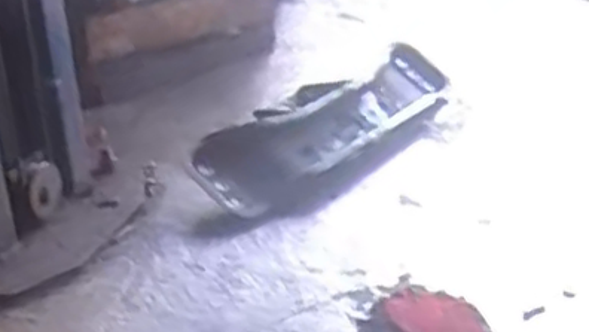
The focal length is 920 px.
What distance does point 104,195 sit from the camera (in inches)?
58.77

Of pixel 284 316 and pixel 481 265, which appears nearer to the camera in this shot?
pixel 284 316

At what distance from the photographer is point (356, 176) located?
163.6 centimetres

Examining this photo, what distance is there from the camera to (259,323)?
4.038 feet

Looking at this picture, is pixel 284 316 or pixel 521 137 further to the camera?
pixel 521 137

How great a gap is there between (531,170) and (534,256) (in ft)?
1.014

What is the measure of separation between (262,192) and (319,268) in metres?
0.202

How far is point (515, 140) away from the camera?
5.864ft

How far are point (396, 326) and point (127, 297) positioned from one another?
36.9cm

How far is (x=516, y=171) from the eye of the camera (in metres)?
1.669

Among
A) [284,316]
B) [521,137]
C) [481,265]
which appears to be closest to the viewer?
[284,316]

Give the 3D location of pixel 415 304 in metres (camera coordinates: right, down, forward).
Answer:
(0.176, 0.200, 1.308)

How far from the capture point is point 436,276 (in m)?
1.375

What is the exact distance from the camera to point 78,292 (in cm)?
122.9

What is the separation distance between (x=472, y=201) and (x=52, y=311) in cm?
72.8

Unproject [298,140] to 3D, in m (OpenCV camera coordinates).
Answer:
(0.008, -0.044, 1.628)

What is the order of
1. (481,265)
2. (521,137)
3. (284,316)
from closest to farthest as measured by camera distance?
(284,316) < (481,265) < (521,137)

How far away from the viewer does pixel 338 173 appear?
5.341ft

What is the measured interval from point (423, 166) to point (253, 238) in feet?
1.335

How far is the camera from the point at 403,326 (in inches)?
49.15

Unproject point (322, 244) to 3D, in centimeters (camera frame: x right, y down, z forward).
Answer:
(4.4, 12.3, 142.9)

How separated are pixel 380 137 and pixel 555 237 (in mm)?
414
